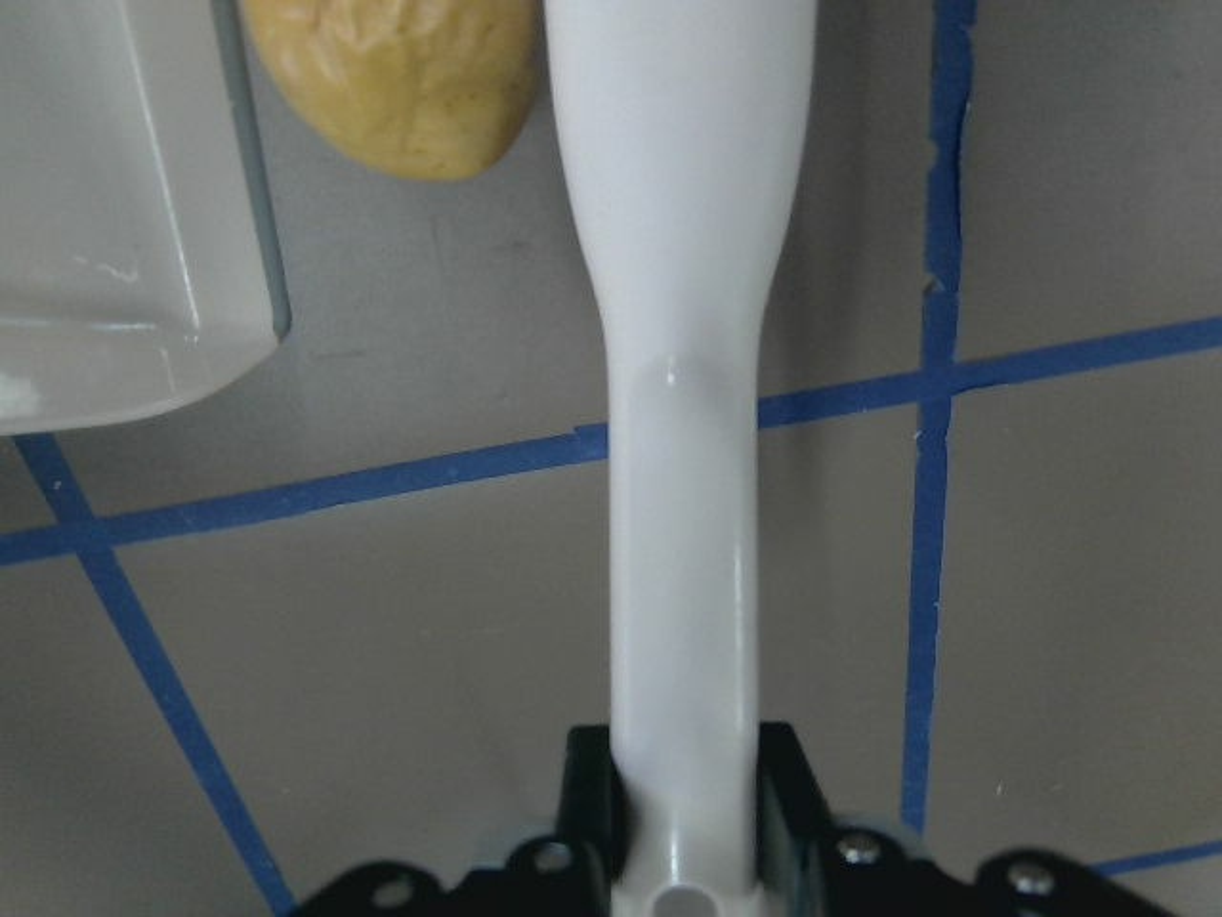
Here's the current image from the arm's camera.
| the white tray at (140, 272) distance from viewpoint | 8.1 inches |
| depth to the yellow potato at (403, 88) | 6.0 inches |
